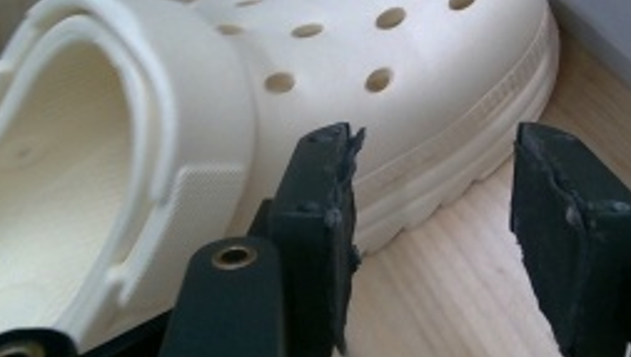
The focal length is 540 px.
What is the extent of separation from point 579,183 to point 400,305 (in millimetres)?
112

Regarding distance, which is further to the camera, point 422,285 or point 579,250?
point 422,285

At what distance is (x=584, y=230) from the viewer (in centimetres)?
7.1

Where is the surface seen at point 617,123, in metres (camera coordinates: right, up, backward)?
(0.111, 0.020, -0.185)

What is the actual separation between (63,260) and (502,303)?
0.143 meters

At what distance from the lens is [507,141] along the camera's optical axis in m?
0.180

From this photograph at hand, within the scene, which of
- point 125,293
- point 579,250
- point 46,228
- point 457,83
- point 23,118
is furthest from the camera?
point 46,228

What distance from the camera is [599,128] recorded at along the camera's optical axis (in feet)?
0.611

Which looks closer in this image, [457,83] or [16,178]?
[457,83]

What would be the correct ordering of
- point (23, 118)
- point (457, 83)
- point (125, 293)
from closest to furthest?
point (125, 293) < point (457, 83) < point (23, 118)

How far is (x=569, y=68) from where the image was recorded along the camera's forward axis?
20.0 centimetres

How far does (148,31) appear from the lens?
4.60 inches

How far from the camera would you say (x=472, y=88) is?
0.152 metres

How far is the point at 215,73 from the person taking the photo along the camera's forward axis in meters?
0.120

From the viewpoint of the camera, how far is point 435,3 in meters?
0.149

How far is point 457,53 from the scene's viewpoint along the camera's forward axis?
0.481ft

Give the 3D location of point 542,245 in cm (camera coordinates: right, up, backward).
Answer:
(3.8, -1.1, -8.7)

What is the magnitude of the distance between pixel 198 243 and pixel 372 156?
0.052 m

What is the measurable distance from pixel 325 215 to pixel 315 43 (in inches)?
3.21

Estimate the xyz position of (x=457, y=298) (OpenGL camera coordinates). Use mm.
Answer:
(47, -39, -176)

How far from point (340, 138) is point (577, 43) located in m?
0.152

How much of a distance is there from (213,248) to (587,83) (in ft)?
0.569

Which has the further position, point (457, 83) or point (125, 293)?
point (457, 83)
